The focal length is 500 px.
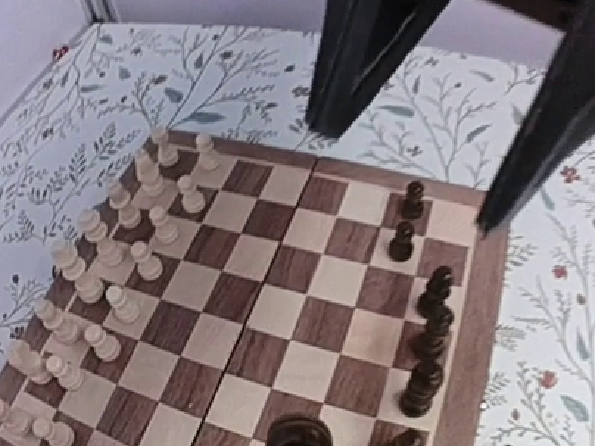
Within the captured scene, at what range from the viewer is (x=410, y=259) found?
0.308 m

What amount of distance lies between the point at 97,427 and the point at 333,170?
0.761 ft

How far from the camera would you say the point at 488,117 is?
416 mm

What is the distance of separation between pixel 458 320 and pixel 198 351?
15.3 centimetres

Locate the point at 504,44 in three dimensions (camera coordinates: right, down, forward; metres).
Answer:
(0.214, -0.184, 0.467)

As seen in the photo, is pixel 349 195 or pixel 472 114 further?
pixel 472 114

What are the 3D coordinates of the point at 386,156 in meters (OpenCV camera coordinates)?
(0.071, -0.053, 0.395)

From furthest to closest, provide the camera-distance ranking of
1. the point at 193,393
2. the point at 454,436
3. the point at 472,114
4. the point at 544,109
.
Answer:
the point at 472,114 → the point at 193,393 → the point at 454,436 → the point at 544,109

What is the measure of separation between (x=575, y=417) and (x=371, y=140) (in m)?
0.262

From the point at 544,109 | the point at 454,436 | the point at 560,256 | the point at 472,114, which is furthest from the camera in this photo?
the point at 472,114

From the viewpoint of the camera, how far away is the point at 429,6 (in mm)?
155

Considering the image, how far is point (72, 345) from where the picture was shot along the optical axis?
0.951ft

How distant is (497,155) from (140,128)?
314mm

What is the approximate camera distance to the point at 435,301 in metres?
0.273

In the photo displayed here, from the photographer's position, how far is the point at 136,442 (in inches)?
9.90

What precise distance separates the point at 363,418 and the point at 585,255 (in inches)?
8.09

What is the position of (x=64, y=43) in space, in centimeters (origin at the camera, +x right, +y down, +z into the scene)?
(-30.9, -23.7, 58.8)

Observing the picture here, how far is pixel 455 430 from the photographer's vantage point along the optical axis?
24.3cm

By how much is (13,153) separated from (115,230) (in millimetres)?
198

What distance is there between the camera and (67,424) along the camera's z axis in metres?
0.259

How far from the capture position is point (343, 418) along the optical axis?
25.3cm

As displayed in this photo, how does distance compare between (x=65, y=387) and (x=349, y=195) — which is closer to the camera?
(x=65, y=387)

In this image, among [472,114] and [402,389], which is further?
[472,114]
